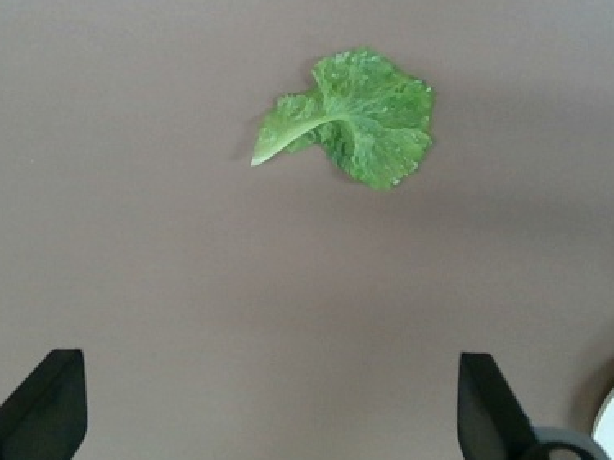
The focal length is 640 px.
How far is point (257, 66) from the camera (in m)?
0.579
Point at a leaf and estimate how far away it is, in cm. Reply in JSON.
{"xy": [365, 113], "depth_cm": 57.9}
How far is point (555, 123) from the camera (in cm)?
60.4
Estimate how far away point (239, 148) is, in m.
0.595
